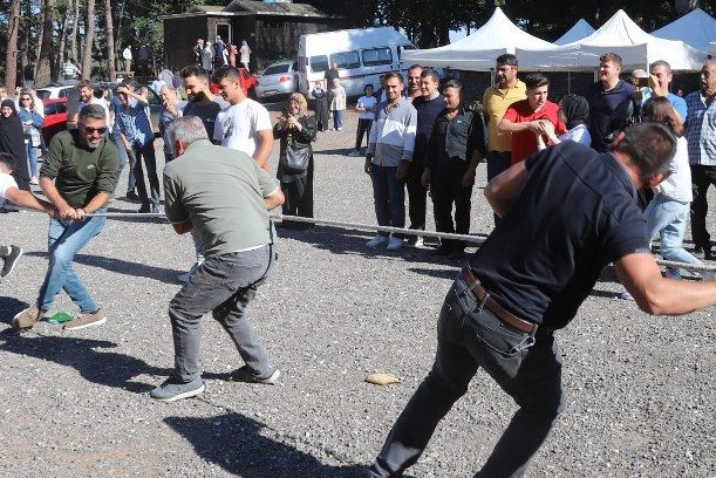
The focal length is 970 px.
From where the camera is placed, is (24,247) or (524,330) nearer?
(524,330)

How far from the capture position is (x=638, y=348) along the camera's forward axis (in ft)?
21.0

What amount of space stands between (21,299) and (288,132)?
3.35 meters

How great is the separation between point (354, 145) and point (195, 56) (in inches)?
962

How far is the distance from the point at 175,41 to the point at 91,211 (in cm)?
4275

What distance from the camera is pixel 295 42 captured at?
4778 centimetres

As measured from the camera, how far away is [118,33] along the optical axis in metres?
57.6

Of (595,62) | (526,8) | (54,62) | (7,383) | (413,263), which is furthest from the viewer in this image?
(54,62)

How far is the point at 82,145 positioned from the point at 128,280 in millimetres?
2147

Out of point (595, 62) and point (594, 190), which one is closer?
point (594, 190)

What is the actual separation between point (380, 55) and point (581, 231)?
30295mm

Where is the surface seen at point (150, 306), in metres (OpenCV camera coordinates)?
(-1.68, 0.55, 8.05)

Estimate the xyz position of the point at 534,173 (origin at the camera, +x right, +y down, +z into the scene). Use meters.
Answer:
(0.64, -0.24, 3.49)

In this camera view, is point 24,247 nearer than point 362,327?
No

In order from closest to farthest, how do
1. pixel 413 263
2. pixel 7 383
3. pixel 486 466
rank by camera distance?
pixel 486 466 → pixel 7 383 → pixel 413 263

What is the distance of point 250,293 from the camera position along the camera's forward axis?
5659 mm

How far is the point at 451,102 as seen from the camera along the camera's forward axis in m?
9.43

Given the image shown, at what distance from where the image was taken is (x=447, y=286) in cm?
838

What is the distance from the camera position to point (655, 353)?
247 inches

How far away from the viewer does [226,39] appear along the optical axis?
153 ft

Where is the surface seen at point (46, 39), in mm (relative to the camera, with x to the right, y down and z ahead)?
(-12170, -7839, 38811)

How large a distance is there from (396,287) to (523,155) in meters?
1.59

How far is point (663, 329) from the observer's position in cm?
682
